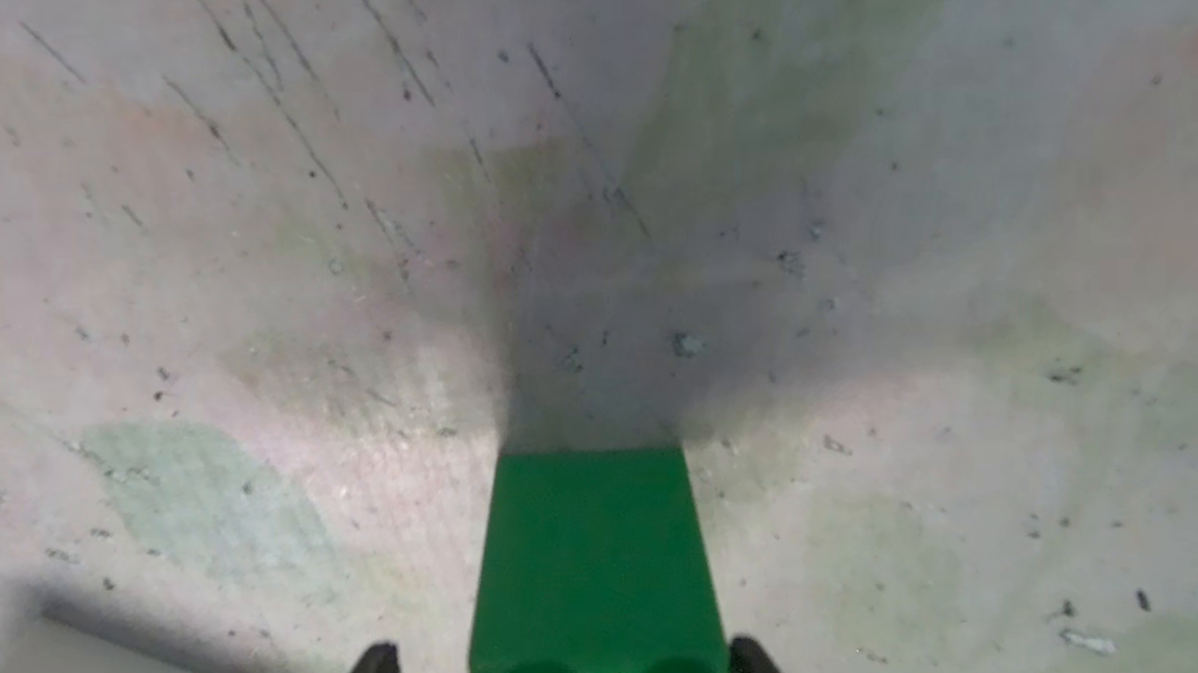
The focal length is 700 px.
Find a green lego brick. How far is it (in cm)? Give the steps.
Location: (601, 652)
Edges: (469, 652), (725, 650)
Span in pixels = sqrt((725 - 469)^2 + (652 - 650)^2) = 256 px
Actual span: about 3.1 cm
Depth = focal length * actual span / span in pixels = 700 * 3.1 / 256 = 8.5 cm
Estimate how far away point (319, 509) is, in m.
0.13
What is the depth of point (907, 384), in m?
0.11
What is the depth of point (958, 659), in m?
0.14
